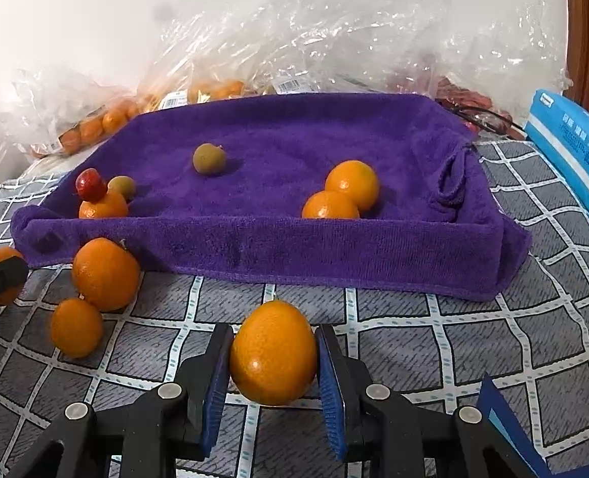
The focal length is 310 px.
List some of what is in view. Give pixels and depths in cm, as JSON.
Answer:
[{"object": "checked cloth", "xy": [496, 339], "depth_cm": 12.0}, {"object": "towel", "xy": [319, 142], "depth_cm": 27.2}]

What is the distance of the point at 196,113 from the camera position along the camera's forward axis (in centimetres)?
31.2

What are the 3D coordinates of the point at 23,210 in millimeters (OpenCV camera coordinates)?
(-221, -27, 184)

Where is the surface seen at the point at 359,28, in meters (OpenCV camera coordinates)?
(0.069, -0.213, 0.259)

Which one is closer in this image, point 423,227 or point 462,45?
point 423,227

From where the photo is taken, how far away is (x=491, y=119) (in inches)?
10.97

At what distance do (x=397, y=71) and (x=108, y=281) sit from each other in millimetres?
318

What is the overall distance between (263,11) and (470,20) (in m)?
0.305

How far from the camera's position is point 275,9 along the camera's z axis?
1.053ft

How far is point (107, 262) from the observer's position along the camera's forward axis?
0.142 metres

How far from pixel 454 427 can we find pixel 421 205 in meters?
0.157

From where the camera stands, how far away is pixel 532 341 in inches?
4.47

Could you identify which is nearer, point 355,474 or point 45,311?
point 355,474

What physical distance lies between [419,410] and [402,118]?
0.887 ft

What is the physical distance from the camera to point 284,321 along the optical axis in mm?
106

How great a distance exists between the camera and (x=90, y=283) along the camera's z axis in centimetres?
13.8

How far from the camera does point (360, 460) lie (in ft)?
0.211
